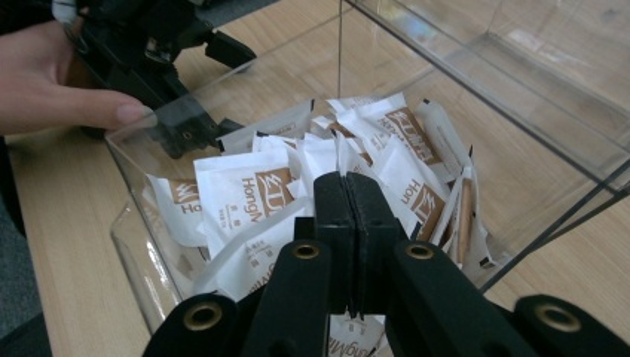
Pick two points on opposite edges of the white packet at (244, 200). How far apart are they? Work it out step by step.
True span ≈ 4.4 cm
Edges: (203, 207), (289, 194)
Apparent span = √((289 - 203)² + (207 - 194)²) = 87 px
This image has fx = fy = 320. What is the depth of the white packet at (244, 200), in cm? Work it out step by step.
Distance from the camera = focal length · true span / apparent span = 320 · 4.4 / 87 = 16.2 cm
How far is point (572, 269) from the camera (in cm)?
20.1
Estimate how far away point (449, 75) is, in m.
0.14
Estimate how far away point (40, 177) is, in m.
0.26
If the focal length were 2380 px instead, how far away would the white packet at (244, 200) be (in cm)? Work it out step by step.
Distance from the camera = focal length · true span / apparent span = 2380 · 4.4 / 87 = 120.4 cm
